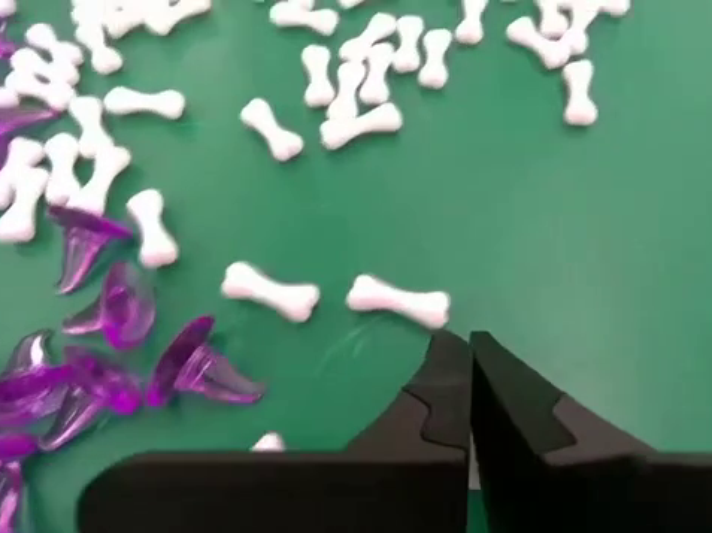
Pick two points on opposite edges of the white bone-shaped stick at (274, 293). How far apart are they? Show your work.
Physical size ≈ 2.0 cm
Opposite edges: (225, 277), (314, 306)
Size in pixels = √((314 - 225)² + (306 - 277)²) = 94 px
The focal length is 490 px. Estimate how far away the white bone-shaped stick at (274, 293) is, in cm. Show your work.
Distance = focal length · physical size / size in pixels = 490 · 2.0 / 94 = 10.4 cm
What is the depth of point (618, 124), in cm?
11.2
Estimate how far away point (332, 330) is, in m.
0.10
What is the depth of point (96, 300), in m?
0.10
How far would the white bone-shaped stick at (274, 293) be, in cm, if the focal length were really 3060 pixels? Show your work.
Distance = focal length · physical size / size in pixels = 3060 · 2.0 / 94 = 65.1 cm
